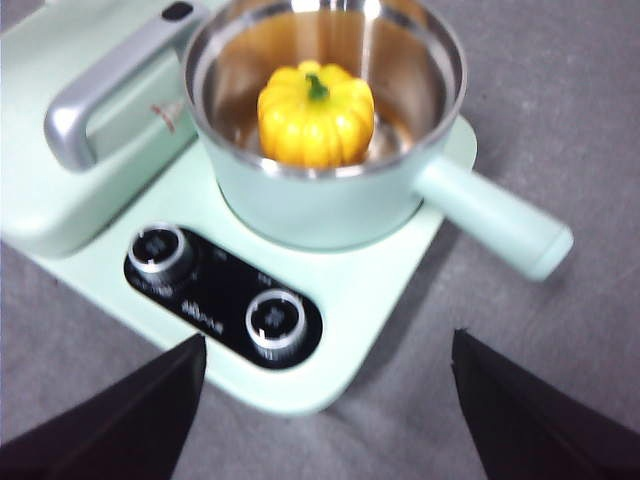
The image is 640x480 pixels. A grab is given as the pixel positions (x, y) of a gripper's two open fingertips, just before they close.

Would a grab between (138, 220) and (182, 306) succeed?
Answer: Yes

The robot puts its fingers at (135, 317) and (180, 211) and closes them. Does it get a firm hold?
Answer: No

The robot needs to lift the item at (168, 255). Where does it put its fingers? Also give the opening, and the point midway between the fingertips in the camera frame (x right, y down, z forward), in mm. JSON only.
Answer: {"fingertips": [[113, 233], [219, 285]], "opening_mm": 80, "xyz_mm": [-102, 13, 282]}

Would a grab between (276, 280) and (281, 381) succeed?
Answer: No

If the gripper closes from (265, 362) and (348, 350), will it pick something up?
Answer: No

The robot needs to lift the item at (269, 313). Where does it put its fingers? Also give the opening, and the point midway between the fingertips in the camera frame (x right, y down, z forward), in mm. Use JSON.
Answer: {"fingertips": [[227, 343], [328, 313]], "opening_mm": 60, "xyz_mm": [-29, 52, 262]}

